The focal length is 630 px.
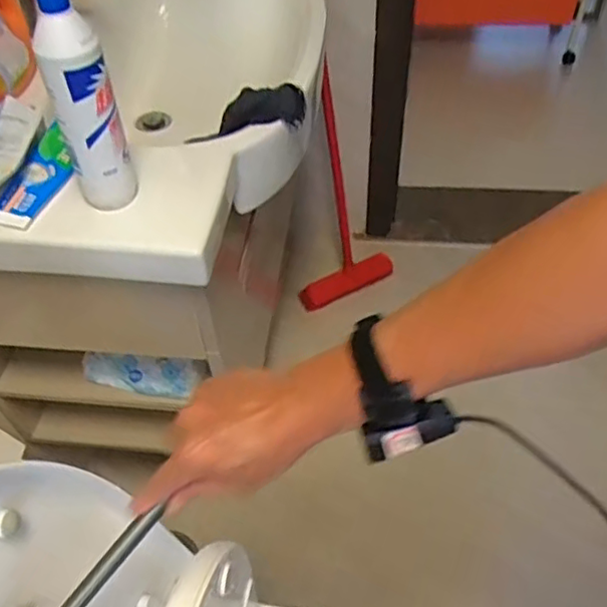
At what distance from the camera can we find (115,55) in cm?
113.4

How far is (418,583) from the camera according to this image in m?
1.151

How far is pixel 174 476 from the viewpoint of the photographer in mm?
447

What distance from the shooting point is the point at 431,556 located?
1152 mm

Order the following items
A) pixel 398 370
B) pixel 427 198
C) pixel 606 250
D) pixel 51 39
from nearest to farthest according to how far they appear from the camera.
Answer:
pixel 606 250 < pixel 398 370 < pixel 51 39 < pixel 427 198

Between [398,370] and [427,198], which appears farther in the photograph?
[427,198]

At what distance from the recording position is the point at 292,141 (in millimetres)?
823

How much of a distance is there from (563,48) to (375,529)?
184.1 centimetres

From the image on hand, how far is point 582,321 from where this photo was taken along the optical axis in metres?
0.365

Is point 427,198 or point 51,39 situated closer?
point 51,39

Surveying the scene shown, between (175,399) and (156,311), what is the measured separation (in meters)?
0.215

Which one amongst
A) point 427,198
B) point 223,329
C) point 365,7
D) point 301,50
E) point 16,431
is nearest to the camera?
point 16,431

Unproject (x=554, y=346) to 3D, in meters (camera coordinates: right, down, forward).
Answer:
(0.149, 0.026, 0.375)

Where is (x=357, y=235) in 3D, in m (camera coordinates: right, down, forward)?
(0.151, -0.190, 1.762)

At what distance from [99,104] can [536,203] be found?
1522mm

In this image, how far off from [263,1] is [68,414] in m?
0.774

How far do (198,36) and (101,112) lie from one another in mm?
595

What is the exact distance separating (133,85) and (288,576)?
96.0 centimetres

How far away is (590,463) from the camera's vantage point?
130.3 centimetres

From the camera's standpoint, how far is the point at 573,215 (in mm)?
350

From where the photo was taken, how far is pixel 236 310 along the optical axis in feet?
5.052

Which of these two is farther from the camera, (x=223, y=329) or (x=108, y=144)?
(x=223, y=329)

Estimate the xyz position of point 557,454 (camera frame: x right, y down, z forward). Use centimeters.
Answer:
(53.1, 31.7, 131.0)
